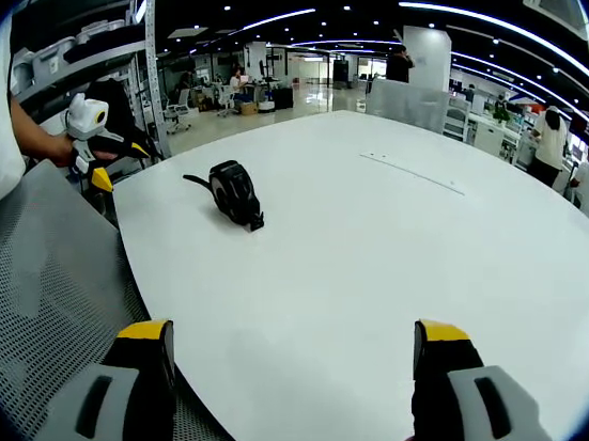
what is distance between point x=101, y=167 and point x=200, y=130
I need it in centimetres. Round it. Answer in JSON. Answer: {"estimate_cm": 396}
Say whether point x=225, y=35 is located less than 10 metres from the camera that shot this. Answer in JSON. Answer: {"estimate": true}
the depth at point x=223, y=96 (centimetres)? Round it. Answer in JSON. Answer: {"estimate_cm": 450}
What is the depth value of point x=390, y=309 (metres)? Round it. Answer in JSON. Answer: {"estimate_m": 0.22}
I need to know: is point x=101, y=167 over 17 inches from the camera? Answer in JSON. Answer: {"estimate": false}
